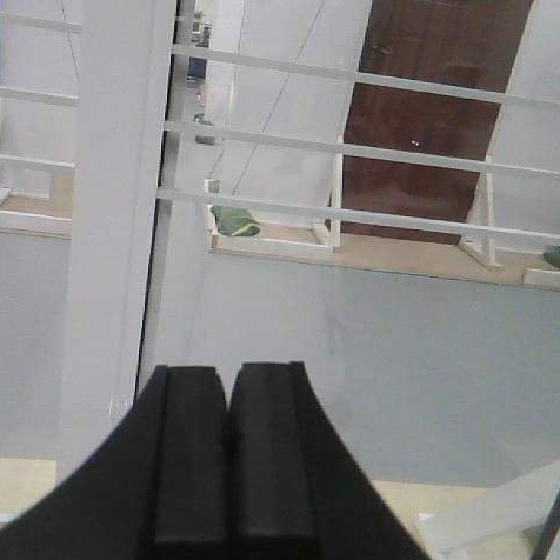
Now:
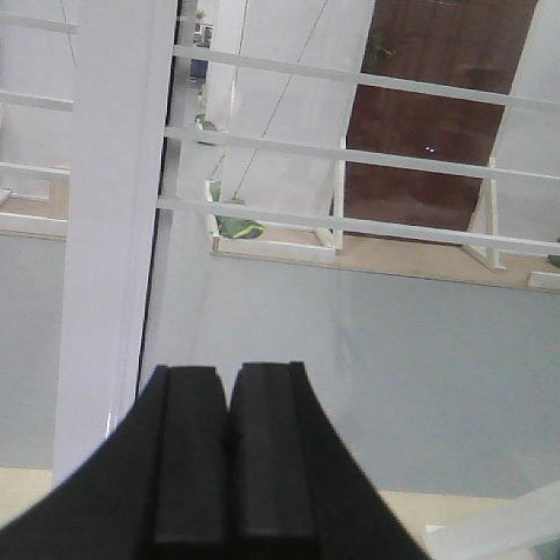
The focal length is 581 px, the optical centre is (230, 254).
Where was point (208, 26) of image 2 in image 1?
[207, 26]
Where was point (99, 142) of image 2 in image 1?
[100, 140]
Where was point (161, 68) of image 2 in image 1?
[161, 67]
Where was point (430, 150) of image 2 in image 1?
[426, 146]
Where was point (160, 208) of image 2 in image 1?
[160, 199]
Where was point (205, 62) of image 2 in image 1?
[204, 61]
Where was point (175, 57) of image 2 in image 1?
[174, 55]
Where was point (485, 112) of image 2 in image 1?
[481, 109]
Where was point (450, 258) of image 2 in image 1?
[445, 253]
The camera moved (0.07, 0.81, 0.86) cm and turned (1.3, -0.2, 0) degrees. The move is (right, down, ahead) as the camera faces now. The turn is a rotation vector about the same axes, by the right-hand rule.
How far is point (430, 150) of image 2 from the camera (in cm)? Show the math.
Match in image 1: (426, 146)
Lens distortion: small
Corrected for the turn = (426, 146) rotated by (-1.3, 0.2, 0) degrees = (427, 159)
Shift in y = 159 - 150 = 9 px, too small to triangulate
Depth by eye ≈ 53.9 cm
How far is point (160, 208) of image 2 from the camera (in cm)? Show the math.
Match in image 1: (160, 199)
Lens distortion: small
Corrected for the turn = (160, 199) rotated by (-1.3, 0.2, 0) degrees = (162, 212)
Shift in y = 212 - 208 = 4 px, too small to triangulate
Depth by eye ≈ 52.8 cm
